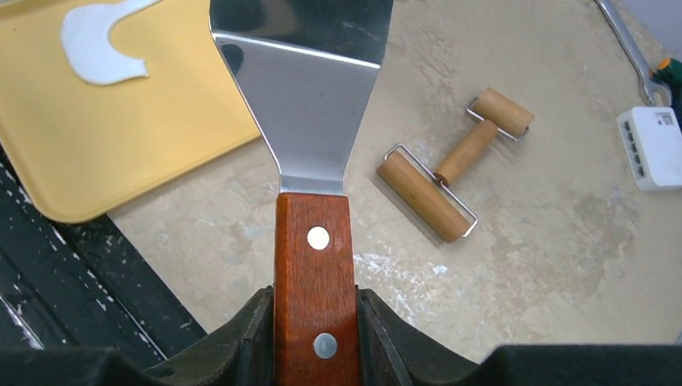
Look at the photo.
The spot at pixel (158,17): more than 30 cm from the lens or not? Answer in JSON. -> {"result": true}
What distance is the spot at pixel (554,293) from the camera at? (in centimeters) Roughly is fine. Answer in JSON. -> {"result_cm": 46}
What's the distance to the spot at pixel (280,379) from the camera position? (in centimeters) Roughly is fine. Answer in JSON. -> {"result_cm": 10}
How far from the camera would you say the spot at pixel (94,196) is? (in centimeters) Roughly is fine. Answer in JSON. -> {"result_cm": 36}
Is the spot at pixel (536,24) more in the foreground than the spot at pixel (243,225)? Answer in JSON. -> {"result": false}
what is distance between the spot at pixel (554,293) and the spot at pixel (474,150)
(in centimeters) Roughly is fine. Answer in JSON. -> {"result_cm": 18}
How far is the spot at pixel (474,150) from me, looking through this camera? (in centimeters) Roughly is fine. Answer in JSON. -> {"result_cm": 45}
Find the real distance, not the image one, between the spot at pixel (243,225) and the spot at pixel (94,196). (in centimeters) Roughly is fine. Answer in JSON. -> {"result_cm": 13}
